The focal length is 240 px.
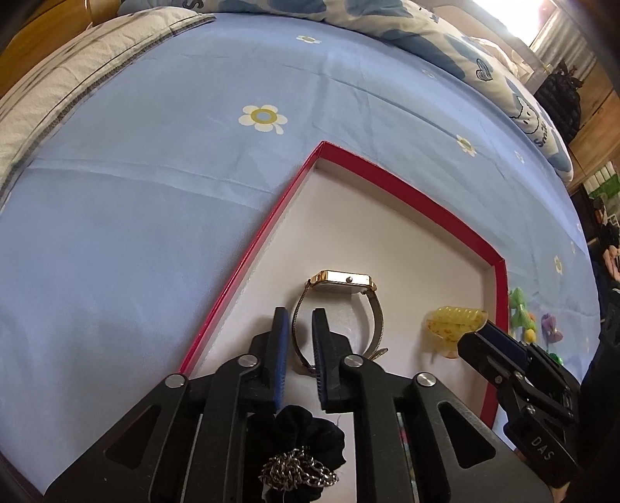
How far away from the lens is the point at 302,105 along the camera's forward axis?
0.723 feet

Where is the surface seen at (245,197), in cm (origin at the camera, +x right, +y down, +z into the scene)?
(-3.7, -4.0, 16.2)

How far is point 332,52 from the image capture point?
313 millimetres

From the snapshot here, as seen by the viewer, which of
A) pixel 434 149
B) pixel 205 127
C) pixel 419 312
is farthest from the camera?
pixel 434 149

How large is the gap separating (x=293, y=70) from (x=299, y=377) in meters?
0.34

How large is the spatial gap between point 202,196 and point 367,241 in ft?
0.41

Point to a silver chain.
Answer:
(297,469)

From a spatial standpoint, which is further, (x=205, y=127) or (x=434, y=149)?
(x=434, y=149)

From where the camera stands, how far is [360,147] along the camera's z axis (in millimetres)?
212

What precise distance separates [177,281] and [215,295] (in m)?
0.03

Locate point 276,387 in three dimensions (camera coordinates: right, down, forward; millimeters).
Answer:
(-7, 43, 69)

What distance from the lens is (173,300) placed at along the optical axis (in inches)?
4.87

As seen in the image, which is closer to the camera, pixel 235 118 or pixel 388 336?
pixel 388 336

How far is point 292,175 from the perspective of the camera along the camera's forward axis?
17.8 cm

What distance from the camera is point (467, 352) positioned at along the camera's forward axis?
4.53 inches

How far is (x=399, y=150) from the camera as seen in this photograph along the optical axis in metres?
0.23

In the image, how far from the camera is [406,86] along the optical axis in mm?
317

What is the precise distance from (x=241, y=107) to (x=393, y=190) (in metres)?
0.17
